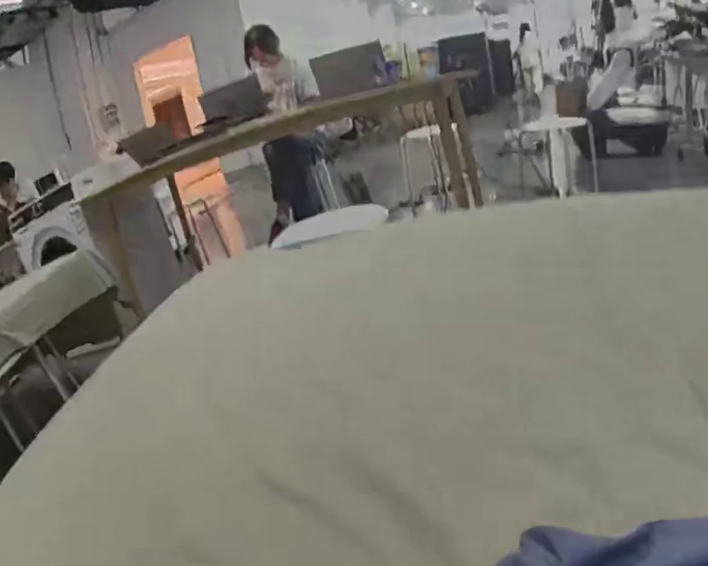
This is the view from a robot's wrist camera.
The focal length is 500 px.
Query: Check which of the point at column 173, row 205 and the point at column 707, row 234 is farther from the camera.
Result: point at column 173, row 205
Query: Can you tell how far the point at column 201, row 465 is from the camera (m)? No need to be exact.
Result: 0.5
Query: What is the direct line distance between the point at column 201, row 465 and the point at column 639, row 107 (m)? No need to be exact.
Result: 3.7
